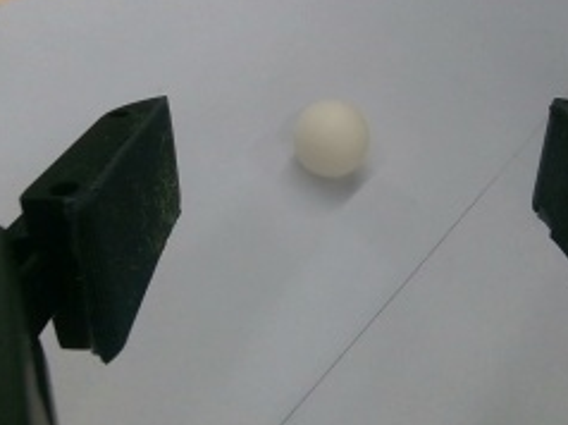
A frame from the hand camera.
the ball near column 332, row 139 breadth (centimeters) ... 3.9
the ball near column 332, row 139 camera range (centimeters) ... 25.6
